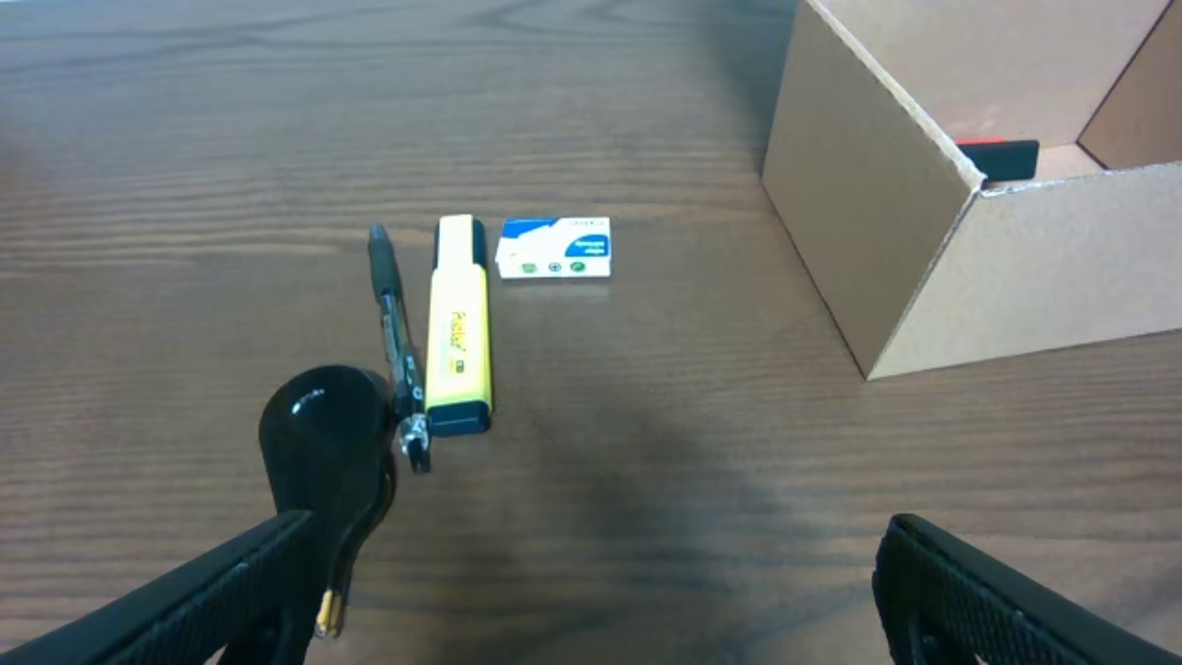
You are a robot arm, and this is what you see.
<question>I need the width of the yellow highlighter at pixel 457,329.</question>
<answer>2.5 cm</answer>
